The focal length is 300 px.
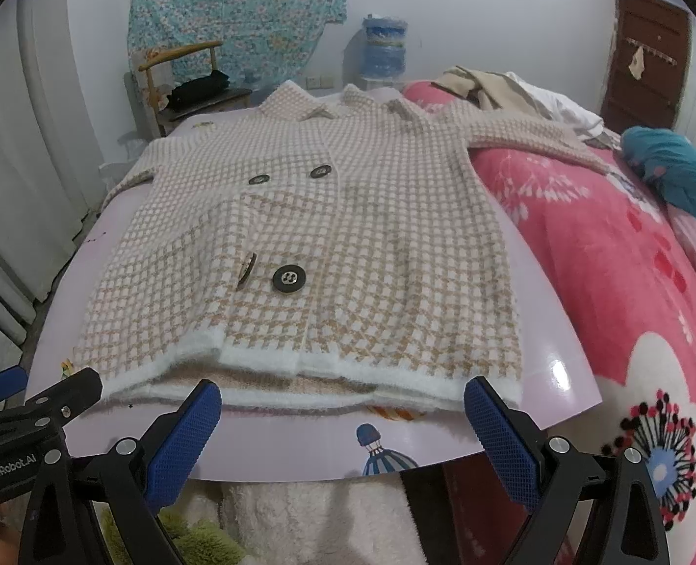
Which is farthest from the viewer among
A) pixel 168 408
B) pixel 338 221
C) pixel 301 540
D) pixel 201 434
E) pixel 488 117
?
pixel 488 117

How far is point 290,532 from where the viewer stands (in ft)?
0.44

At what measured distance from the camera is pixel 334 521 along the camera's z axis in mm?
142

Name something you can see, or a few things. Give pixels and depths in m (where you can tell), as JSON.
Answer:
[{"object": "pink blanket", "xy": [605, 252], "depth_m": 0.234}, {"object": "brown door", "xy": [650, 56]}]

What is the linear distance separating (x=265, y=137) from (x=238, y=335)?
0.38 metres

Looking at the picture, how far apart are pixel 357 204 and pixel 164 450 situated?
0.905 feet

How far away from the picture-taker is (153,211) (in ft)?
1.04

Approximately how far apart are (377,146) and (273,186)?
0.19 m

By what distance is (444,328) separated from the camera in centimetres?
20.3

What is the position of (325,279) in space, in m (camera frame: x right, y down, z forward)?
(-0.017, -0.003, 0.236)

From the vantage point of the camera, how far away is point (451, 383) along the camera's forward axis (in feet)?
0.58

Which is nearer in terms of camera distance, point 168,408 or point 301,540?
point 301,540

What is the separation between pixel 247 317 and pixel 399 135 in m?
0.36

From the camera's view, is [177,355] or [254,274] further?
[254,274]

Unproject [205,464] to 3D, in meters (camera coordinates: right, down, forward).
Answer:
(-0.090, 0.113, 0.154)

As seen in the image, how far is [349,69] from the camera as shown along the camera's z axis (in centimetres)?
159.0

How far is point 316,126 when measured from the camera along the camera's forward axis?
47.9cm

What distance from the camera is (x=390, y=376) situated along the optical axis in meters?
0.18
